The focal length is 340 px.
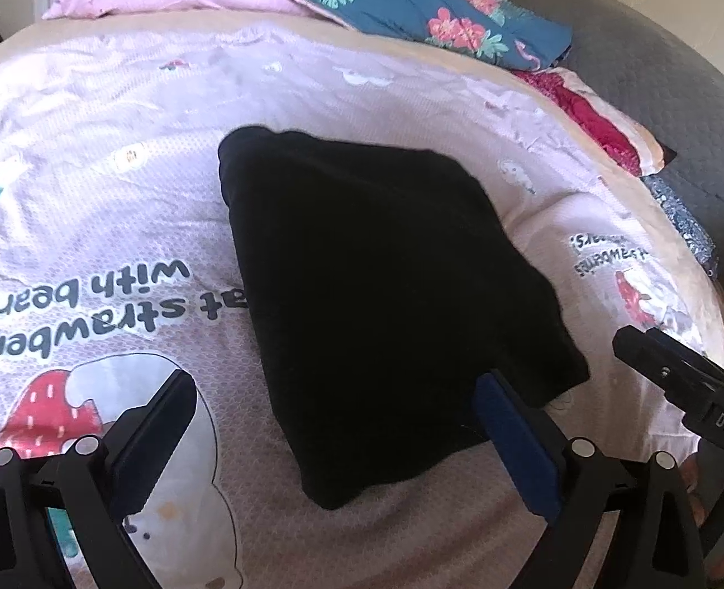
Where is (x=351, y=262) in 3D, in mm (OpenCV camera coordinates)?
(-6, -17, 182)

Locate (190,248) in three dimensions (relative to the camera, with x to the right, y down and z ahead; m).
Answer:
(-0.121, -0.032, 0.219)

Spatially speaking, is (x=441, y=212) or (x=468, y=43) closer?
(x=441, y=212)

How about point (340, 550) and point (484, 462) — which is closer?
point (340, 550)

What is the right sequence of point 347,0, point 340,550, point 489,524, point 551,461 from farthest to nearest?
point 347,0 → point 489,524 → point 340,550 → point 551,461

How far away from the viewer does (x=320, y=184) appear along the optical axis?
0.211m

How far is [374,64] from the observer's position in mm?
474

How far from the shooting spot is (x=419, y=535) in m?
0.151

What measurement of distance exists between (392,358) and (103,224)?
0.754ft

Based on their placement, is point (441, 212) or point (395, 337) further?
point (441, 212)

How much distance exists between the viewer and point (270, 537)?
13.5 centimetres

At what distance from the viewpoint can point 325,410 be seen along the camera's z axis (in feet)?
0.494

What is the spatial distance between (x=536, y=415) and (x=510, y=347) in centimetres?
10.9

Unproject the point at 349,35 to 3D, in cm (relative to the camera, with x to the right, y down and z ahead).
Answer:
(-1.6, -63.1, 66.9)

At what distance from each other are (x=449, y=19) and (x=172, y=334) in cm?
105.9

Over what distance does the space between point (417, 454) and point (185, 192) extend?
0.820 feet

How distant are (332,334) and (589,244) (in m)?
0.390

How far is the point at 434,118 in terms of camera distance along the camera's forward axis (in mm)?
430

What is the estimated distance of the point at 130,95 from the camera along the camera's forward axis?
0.940 feet

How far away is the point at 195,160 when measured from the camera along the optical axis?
10.33 inches

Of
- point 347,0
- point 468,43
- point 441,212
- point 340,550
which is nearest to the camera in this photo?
point 340,550

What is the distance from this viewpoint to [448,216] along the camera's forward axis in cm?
22.4

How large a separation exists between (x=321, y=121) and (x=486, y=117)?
0.315 m
